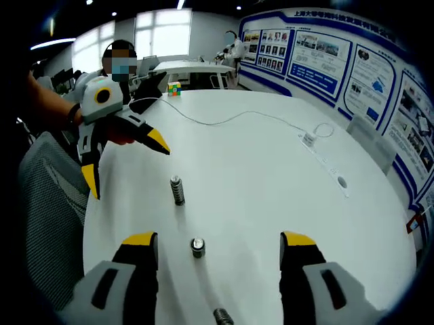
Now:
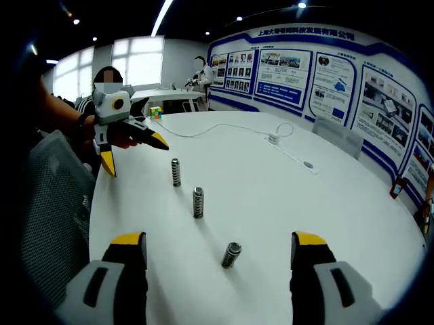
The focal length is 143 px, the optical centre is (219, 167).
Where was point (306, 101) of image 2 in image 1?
[341, 92]
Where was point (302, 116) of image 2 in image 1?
[335, 108]
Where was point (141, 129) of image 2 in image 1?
[136, 125]
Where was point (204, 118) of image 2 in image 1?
[230, 100]
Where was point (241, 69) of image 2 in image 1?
[275, 47]
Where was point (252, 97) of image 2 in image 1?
[285, 78]
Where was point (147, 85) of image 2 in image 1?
[173, 56]
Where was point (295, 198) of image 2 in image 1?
[320, 235]
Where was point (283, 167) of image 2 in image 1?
[316, 185]
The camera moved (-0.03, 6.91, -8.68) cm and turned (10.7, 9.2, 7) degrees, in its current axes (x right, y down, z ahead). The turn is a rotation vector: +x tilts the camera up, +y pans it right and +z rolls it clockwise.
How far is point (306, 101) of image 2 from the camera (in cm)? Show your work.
Same point in image 1: (341, 92)
Lens distortion: too large to triangulate
Estimated depth: about 172.4 cm
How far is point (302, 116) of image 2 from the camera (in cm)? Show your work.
Same point in image 1: (335, 108)
Lens distortion: too large to triangulate
Estimated depth: about 187.5 cm
